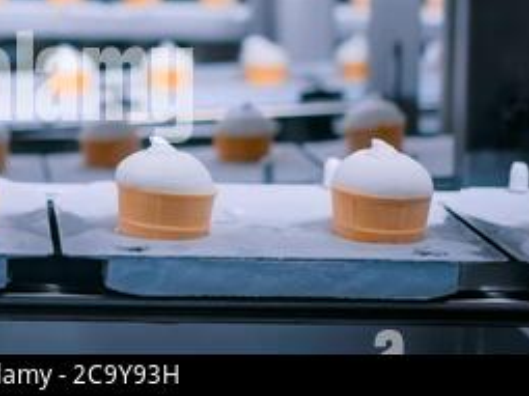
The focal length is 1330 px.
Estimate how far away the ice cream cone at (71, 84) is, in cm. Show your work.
Edges: (48, 84), (90, 82)
Physical span: about 8.9 cm
Span in the image = sqrt((90 - 48)^2 + (84 - 82)^2) = 42 px
Distance from the camera = focal length * physical span / span in the image = 1330 * 8.9 / 42 = 281.8 cm
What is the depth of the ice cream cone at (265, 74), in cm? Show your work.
Edges: (244, 75), (287, 76)
Physical span: about 9.6 cm
Span in the image = sqrt((287 - 244)^2 + (76 - 75)^2) = 43 px
Distance from the camera = focal length * physical span / span in the image = 1330 * 9.6 / 43 = 296.9 cm
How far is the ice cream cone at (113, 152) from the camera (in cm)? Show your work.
Edges: (81, 152), (138, 148)
Physical span: about 9.1 cm
Span in the image = sqrt((138 - 81)^2 + (152 - 148)^2) = 57 px
Distance from the camera = focal length * physical span / span in the image = 1330 * 9.1 / 57 = 212.3 cm
